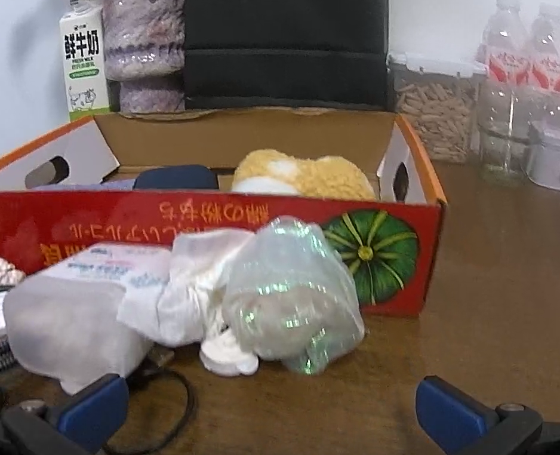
Prompt: I want to know how far the dark case @ (171,176) is from the camera. Report lengths in meters. Answer in JSON.
Response: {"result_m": 0.359}

Prompt: From the camera's point of view, is the crumpled plastic bag @ (291,296) more than 0.1 metres away? Answer in JSON.
Response: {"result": true}

Prompt: How far away does the yellow plush toy @ (302,176) sit from the point where this was shot (meters)? Answer in JSON.
Response: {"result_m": 0.301}

Prompt: Could you estimate how far the red cardboard box @ (138,217) is from the camera (meters)? Answer in JSON.
Response: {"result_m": 0.235}

Prompt: At what distance from the camera does the tissue pack @ (81,308) appear (meters)? Answer in JSON.
Response: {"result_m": 0.172}

Prompt: Is the distance from the camera to the spot at pixel (445,400) smaller than the distance from the camera to the spot at pixel (90,288)? Answer in JSON.
Response: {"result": true}

Prompt: Which is more close to camera, the spot at pixel (458,245) or the spot at pixel (224,227)? Answer in JSON.
Response: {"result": "spot at pixel (224,227)"}

